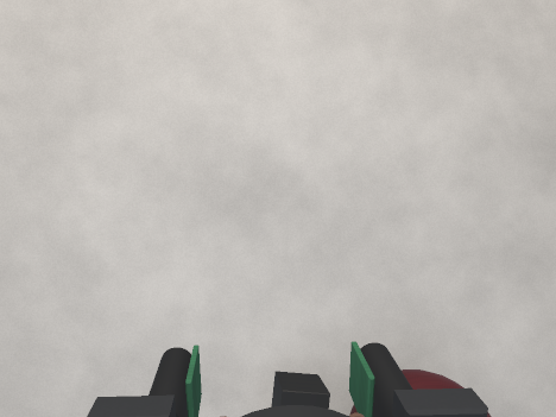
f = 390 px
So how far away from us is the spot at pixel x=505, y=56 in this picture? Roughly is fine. From the lens, the spot at pixel x=505, y=56 is about 23 cm away.
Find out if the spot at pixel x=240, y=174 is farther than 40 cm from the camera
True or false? false
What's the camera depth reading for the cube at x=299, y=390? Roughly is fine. The z-distance from the camera to the cube at x=299, y=390 is 19 cm.
